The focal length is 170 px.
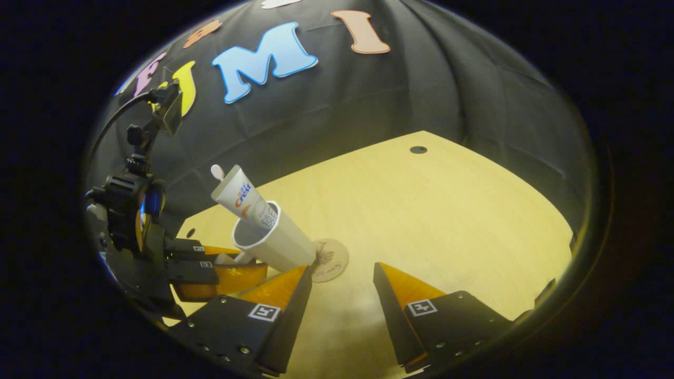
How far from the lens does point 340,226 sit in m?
0.284

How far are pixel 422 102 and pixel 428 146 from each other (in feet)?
0.780

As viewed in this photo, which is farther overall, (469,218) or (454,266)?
(469,218)

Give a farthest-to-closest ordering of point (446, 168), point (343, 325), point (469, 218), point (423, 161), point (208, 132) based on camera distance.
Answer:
point (208, 132)
point (423, 161)
point (446, 168)
point (469, 218)
point (343, 325)

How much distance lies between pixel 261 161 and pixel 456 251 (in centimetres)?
62.1

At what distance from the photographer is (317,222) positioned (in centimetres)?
30.9

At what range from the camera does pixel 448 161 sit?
0.337m

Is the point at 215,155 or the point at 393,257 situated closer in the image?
the point at 393,257

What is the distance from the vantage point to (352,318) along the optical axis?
0.512 feet

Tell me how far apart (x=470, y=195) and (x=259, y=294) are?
341mm

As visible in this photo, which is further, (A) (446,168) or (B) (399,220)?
(A) (446,168)

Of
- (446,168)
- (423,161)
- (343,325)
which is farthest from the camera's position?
(423,161)

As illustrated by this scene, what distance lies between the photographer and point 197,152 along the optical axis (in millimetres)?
502

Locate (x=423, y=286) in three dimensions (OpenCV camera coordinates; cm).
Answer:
(6.3, 6.3, 9.5)

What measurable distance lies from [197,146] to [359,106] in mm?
624

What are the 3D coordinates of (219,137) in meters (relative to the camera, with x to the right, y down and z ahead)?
(-0.411, -0.283, 0.488)

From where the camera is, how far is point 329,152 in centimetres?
56.8

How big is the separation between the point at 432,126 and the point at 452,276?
0.627 meters

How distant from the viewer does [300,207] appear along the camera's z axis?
0.367m

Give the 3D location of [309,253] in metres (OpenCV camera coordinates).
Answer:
(-0.028, 0.068, 0.208)

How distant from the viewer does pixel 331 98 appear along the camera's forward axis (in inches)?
17.53

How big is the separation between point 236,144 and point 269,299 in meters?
0.611

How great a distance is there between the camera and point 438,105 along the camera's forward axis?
0.460 m
